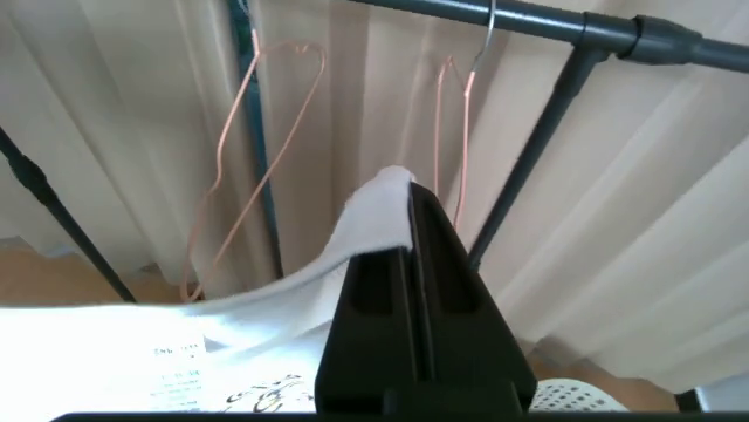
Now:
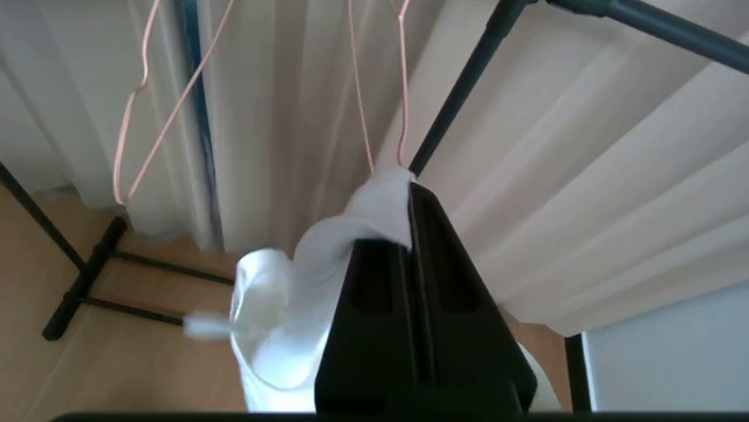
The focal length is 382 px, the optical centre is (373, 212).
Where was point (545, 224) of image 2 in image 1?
[630, 270]
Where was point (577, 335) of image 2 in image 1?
[690, 392]
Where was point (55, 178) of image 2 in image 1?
[140, 262]
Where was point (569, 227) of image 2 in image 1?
[658, 271]
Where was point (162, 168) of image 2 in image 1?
[232, 245]
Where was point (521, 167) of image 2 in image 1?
[594, 212]
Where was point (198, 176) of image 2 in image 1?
[266, 250]
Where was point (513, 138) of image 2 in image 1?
[582, 186]
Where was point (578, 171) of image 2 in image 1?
[662, 212]
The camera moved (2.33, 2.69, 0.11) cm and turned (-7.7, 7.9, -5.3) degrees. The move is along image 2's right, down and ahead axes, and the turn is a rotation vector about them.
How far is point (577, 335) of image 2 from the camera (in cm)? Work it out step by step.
Match in image 1: (690, 392)
Lens distortion: small
Without the rotation = (690, 392) rotated by (7.7, -7.9, 5.3) degrees = (584, 342)
Disparity in x = 584 - 577 = 7 px, too small to triangulate
Depth by eye ≈ 145.0 cm
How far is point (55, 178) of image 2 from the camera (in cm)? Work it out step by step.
Match in image 1: (140, 262)
Lens distortion: small
Without the rotation = (140, 262) rotated by (7.7, -7.9, 5.3) degrees = (60, 186)
Disparity in y = 186 - 178 = 8 px, too small to triangulate
Depth by eye ≈ 120.2 cm
